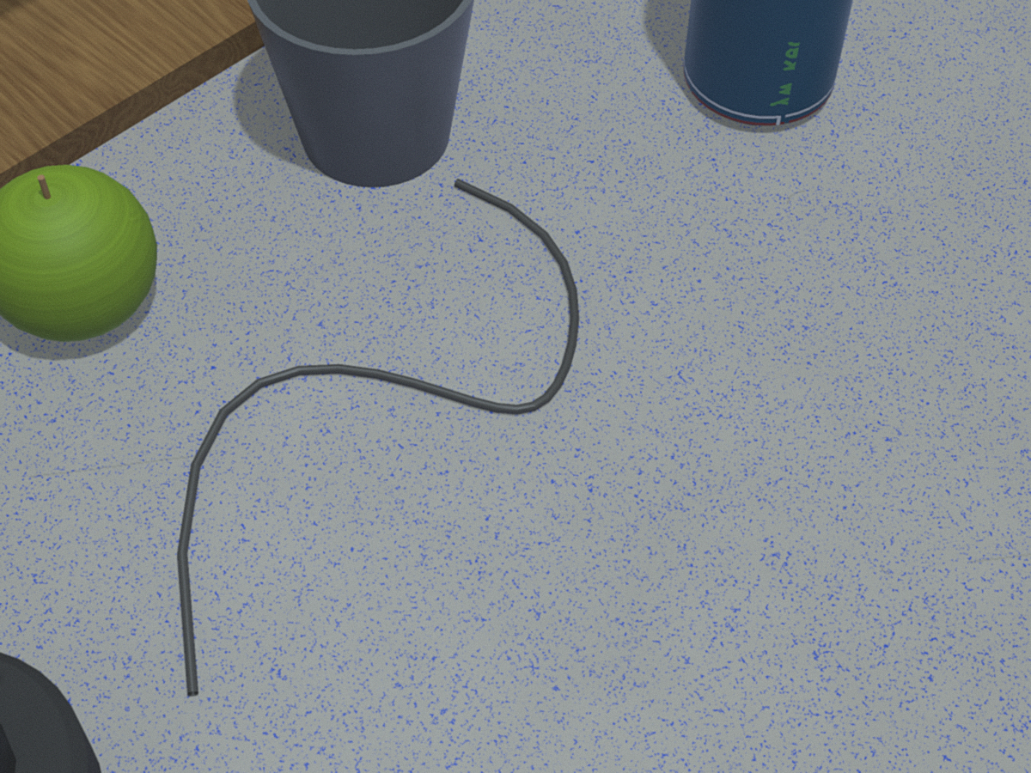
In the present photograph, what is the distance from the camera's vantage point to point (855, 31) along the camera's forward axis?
2.384 feet

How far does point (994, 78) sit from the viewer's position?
2.325 feet

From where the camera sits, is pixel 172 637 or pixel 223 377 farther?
pixel 223 377

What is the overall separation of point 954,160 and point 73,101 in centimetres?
37.2

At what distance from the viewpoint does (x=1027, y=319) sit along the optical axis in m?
0.628

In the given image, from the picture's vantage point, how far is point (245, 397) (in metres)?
0.600

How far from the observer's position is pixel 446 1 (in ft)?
2.146

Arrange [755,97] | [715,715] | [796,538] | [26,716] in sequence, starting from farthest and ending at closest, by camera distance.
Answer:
[755,97]
[796,538]
[715,715]
[26,716]

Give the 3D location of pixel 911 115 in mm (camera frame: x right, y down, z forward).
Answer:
(171, -117, 695)

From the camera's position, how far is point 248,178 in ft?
2.202

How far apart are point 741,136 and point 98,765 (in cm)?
36.8

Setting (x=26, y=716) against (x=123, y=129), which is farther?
(x=123, y=129)

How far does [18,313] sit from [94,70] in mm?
148

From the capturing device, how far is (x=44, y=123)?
667mm

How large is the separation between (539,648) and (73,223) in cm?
22.5

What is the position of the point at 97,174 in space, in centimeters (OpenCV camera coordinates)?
(-15.5, -7.9, 59.7)

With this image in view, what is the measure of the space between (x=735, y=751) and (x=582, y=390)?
15.2 cm

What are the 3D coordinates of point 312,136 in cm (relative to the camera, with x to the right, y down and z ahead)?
(-8.2, -10.1, 65.0)

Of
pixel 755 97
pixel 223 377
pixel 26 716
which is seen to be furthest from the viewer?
pixel 755 97

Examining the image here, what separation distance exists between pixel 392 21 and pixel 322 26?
30 mm

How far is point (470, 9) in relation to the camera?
0.616 m

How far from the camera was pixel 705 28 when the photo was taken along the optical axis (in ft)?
2.165

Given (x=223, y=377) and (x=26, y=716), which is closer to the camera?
(x=26, y=716)
